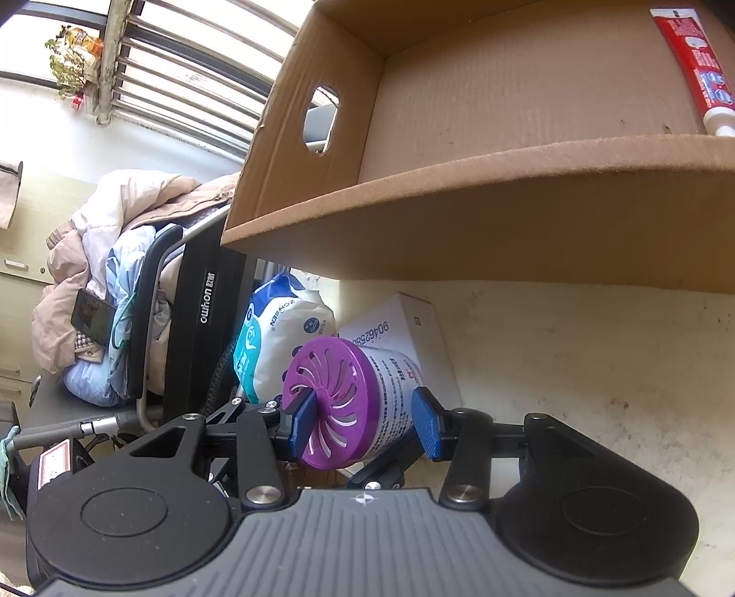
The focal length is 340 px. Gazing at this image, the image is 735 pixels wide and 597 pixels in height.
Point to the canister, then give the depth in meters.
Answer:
(368, 395), 0.117 meters

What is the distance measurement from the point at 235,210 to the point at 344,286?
4.66 inches

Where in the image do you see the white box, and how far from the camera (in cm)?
(414, 335), 19.6 cm

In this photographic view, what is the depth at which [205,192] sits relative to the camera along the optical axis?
2.274ft

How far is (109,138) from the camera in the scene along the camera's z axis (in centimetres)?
101.1

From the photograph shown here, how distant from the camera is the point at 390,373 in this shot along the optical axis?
0.131 m

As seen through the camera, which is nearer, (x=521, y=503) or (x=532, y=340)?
(x=521, y=503)

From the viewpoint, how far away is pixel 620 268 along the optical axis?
125 millimetres

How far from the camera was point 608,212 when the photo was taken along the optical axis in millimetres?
81

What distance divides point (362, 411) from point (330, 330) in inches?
6.75

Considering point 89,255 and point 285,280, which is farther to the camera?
point 89,255

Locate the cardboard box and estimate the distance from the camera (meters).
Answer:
(506, 239), 0.129 meters

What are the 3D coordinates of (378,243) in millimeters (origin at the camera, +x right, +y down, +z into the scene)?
(6, -35, 171)

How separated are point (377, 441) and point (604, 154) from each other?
0.379 feet

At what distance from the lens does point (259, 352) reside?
27.1 centimetres

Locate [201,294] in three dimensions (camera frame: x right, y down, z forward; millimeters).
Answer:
(-284, -30, 538)

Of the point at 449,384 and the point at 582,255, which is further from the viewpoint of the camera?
the point at 449,384

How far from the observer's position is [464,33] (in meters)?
0.237

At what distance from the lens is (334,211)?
0.135 meters

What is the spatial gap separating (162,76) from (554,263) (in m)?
1.301
